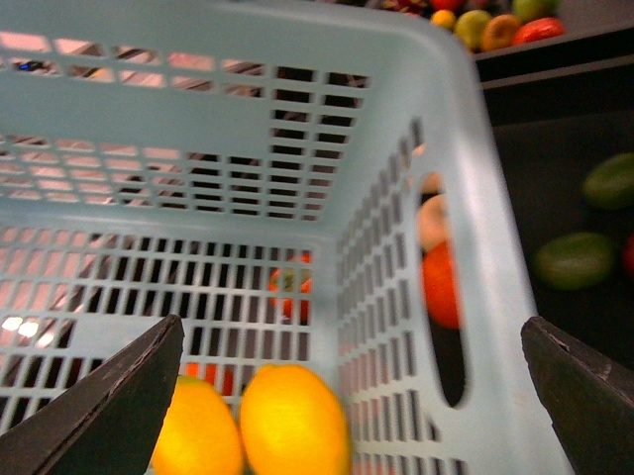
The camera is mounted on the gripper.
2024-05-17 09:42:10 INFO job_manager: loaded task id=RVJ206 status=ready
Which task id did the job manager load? RVJ206
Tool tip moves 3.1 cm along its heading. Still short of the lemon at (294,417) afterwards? yes
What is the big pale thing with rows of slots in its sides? a plastic basket
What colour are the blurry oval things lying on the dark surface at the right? Most of them are dark green.
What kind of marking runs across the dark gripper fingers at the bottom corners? fine parallel lines
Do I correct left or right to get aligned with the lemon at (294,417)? left
